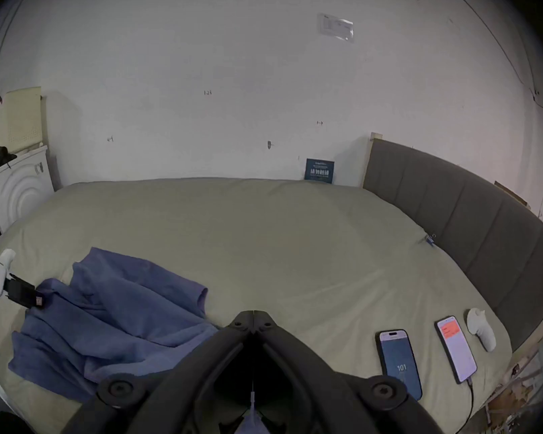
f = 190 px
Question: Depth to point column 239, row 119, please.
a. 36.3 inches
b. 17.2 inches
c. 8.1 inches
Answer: a.

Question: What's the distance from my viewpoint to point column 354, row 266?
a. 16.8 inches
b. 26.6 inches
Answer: a.

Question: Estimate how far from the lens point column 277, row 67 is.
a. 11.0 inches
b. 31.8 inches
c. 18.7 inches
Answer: b.

